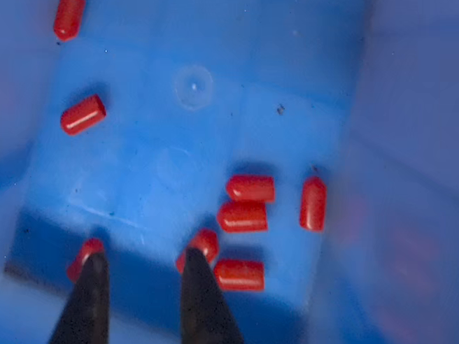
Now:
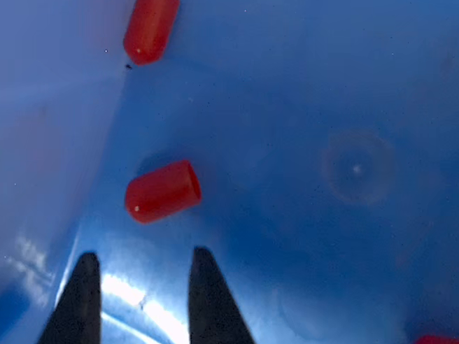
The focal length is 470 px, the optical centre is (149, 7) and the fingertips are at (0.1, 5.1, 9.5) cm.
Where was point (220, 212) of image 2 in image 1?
[118, 122]
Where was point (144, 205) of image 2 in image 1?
[72, 124]
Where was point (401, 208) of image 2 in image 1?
[219, 106]
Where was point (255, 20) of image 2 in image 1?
[131, 6]
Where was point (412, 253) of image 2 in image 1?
[226, 131]
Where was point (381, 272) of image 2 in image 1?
[210, 144]
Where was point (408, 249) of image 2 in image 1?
[224, 129]
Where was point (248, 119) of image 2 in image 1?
[131, 65]
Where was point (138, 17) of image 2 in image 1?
[61, 11]
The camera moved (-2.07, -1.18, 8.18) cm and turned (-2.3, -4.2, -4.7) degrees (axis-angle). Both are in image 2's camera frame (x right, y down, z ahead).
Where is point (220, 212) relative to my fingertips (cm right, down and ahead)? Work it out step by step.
Same point in image 1: (118, 122)
Lens distortion: small
Without the rotation = (118, 122) rotated by (2.3, 4.2, 4.7) degrees = (144, 100)
Shift in y = 100 − 212 = -112 px
Pixels from centre = 100 − 7 = 93 px
Depth = (focal length × move down − pixels from centre × move ahead) / shift = (470 × (-1.18) − 93 × 8.18) / (-112) = (-554.6 − 760.74) / (-112) = -1315.34 / (-112) = 11.7 cm
Right of the camera ≈ 1.8 cm
Down from the camera ≈ 4.8 cm
Offset = (right, down, depth) − fingertips = (1.8, 4.8, 11.7) − (0.1, 5.1, 9.5) = (1.7, -0.3, 2.2) cm
Would closing now pinch that exact spot? no
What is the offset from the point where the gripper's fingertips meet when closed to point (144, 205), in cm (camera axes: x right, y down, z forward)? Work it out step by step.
Same point in image 1: (72, 124)
Lens distortion: small
Without the rotation = (72, 124) rotated by (2.3, 4.2, 4.7) degrees = (99, 98)
Shift in y = 98 − 205 = -107 px
Pixels from centre = 98 − 7 = 91 px
Depth = (focal length × move down − pixels from centre × move ahead) / shift = (470 × (-1.18) − 91 × 8.18) / (-107) = (-554.6 − 744.38) / (-107) = -1298.98 / (-107) = 12.1 cm
Right of the camera ≈ -0.1 cm
Down from the camera ≈ 4.8 cm
Offset = (right, down, depth) − fingertips = (-0.1, 4.8, 12.1) − (0.1, 5.1, 9.5) = (-0.2, -0.3, 2.6) cm
Would closing now pinch that exact spot? no
